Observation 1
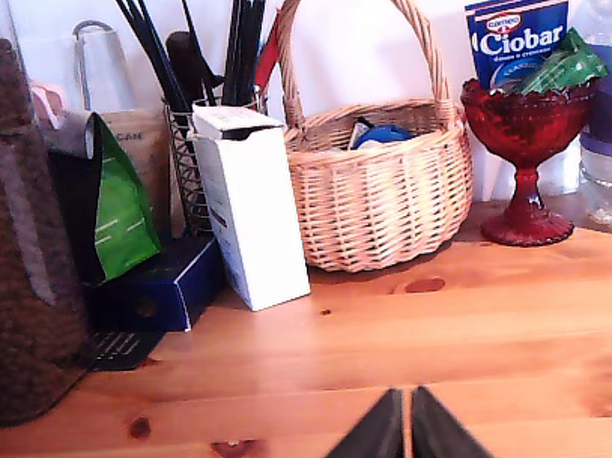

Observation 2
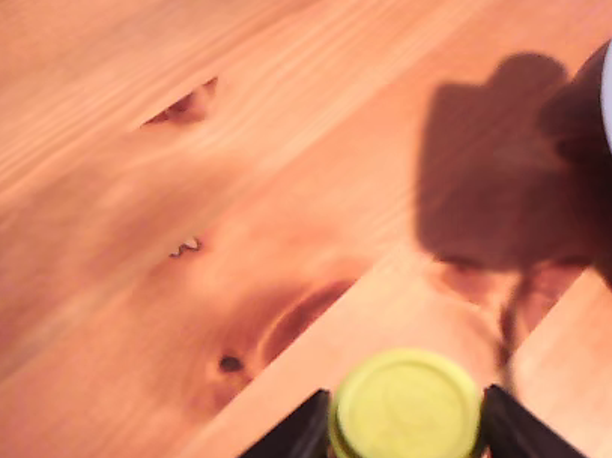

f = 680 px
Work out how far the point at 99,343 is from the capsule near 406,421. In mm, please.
101

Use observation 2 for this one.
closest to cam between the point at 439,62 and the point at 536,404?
point at 536,404

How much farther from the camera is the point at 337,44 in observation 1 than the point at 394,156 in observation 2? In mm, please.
491

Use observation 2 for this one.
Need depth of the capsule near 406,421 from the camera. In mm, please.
119

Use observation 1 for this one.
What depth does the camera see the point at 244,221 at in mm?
537

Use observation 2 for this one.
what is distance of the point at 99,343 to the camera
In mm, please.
190

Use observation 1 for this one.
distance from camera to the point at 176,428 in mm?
452

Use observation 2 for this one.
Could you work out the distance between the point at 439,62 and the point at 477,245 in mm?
82

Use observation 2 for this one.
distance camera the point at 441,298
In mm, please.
191

